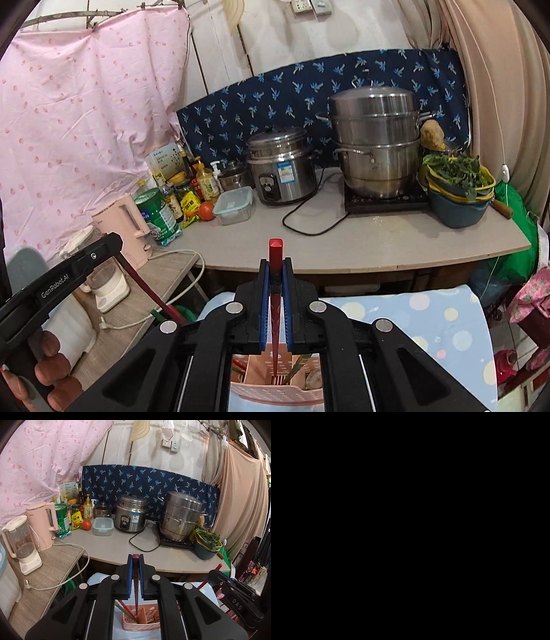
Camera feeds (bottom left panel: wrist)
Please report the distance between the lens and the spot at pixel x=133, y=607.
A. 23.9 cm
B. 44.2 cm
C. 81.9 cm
A. 23.9 cm
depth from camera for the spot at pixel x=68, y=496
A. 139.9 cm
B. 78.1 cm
B. 78.1 cm
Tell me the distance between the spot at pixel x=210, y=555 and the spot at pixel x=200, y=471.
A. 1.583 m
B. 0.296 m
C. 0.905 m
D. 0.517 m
C. 0.905 m
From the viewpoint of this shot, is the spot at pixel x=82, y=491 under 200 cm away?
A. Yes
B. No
A. Yes
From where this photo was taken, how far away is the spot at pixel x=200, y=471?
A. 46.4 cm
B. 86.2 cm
B. 86.2 cm
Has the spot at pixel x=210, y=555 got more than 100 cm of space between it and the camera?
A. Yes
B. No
B. No
